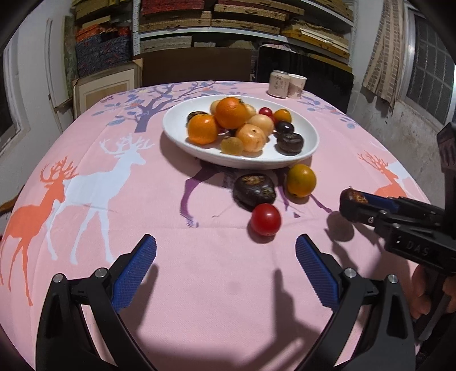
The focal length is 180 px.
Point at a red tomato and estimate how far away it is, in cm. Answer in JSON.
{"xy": [266, 219], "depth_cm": 14.8}
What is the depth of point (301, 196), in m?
0.191
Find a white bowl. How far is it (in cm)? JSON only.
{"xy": [311, 137], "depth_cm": 25.7}
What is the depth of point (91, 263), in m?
0.117
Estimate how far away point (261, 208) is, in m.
0.155
